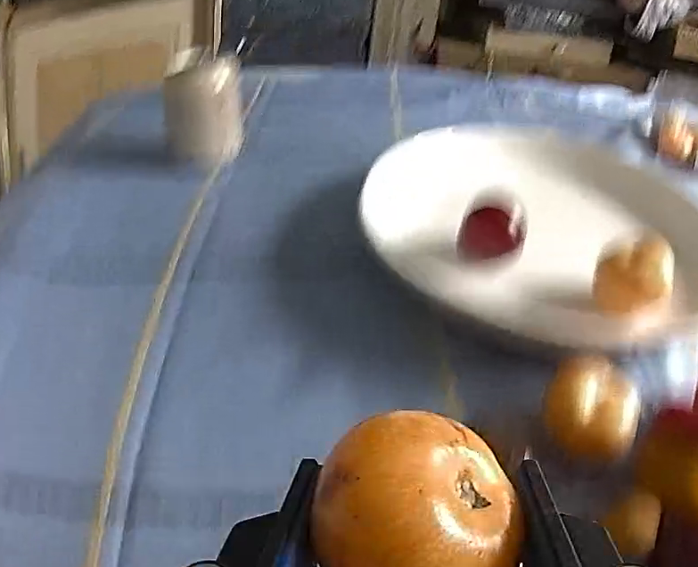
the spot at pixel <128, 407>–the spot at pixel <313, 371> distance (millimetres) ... 95
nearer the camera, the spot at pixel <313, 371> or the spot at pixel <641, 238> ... spot at pixel <313, 371>
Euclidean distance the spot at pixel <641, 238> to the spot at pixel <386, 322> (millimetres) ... 212
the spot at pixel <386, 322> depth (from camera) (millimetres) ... 298
